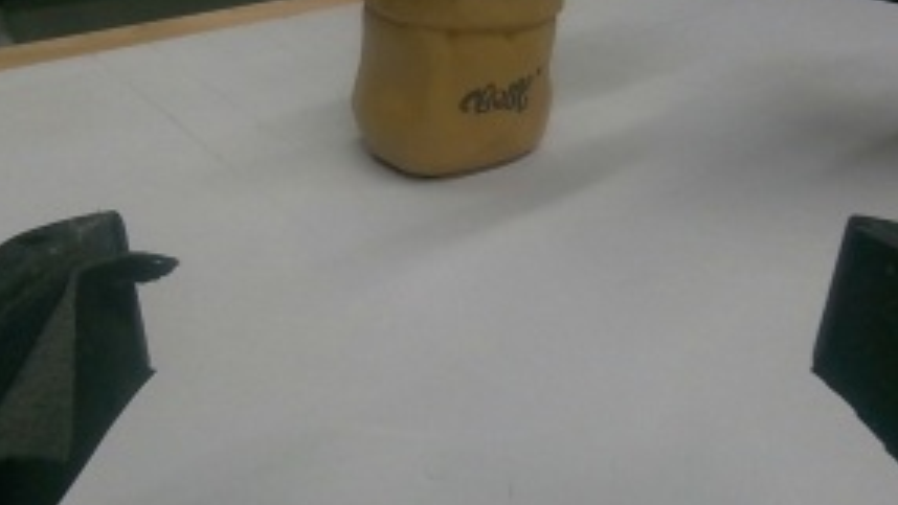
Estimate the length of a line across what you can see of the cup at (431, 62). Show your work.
Actual size ≈ 10.0 cm
Endpoints: (362, 57), (547, 71)
Size in the image = √((547 − 362)² + (71 − 57)²) = 186 px
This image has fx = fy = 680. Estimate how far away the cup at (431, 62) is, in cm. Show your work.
Distance = focal length × actual size / size in the image = 680 × 10.0 / 186 = 36.6 cm
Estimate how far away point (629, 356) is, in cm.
26.4
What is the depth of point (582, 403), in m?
0.24
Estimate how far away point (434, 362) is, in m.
0.26
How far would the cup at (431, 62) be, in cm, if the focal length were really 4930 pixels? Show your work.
Distance = focal length × actual size / size in the image = 4930 × 10.0 / 186 = 265.1 cm
